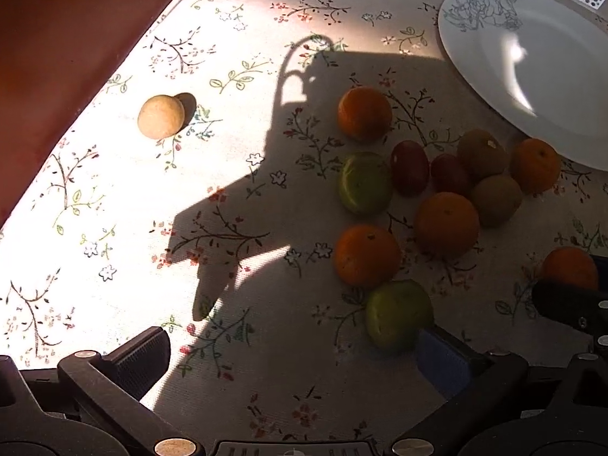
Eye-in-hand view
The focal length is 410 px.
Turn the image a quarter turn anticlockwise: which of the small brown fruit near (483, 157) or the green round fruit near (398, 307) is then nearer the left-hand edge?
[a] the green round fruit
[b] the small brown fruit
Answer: [b] the small brown fruit
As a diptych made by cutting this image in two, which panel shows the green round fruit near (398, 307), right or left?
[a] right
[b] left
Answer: [a] right
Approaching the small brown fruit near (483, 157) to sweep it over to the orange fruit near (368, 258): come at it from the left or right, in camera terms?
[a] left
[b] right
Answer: [b] right
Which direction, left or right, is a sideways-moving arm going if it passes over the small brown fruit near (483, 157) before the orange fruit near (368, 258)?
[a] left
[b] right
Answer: [a] left
